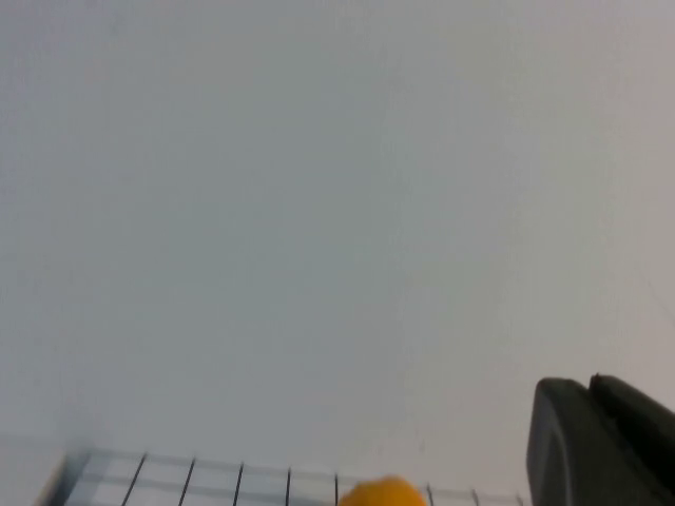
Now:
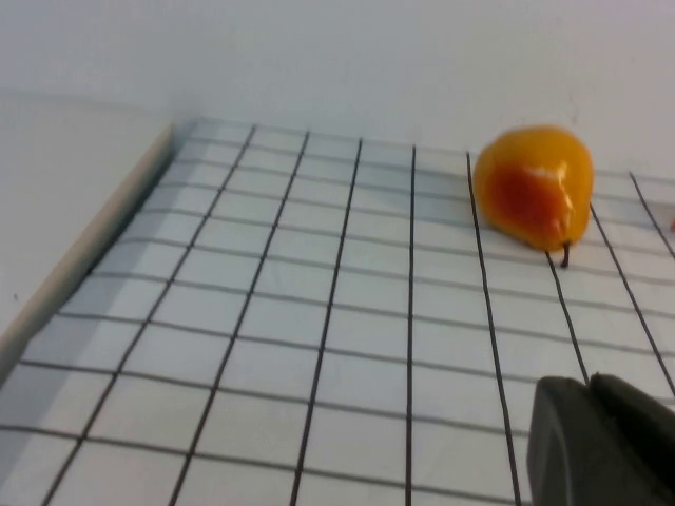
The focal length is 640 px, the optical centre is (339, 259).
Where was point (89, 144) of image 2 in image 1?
out of view
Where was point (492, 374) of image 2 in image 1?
out of view
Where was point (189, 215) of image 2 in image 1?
out of view
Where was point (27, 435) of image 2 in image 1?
out of view
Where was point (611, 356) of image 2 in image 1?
out of view
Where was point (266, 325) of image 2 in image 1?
out of view
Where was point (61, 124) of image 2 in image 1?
out of view
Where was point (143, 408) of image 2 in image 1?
out of view
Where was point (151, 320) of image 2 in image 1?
out of view
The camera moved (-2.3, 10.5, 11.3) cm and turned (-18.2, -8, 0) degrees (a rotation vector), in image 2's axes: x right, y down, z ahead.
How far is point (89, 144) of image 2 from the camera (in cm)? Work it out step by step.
In image 1: out of view, so can't triangulate
Depth by eye ≈ 52.5 cm
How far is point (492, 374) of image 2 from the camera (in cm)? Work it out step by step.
In image 1: out of view, so can't triangulate
Depth by eye ≈ 35.7 cm
